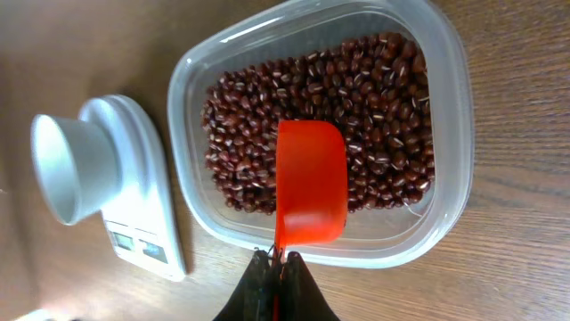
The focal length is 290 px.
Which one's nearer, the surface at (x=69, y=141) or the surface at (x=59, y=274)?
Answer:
surface at (x=69, y=141)
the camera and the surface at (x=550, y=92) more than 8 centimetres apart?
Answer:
yes
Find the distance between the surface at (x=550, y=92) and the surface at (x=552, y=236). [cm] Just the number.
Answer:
7.0
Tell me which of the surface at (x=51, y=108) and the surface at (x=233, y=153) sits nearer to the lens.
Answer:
surface at (x=233, y=153)
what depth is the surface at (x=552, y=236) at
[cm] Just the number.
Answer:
14.0
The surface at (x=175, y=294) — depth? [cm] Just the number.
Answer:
37.0
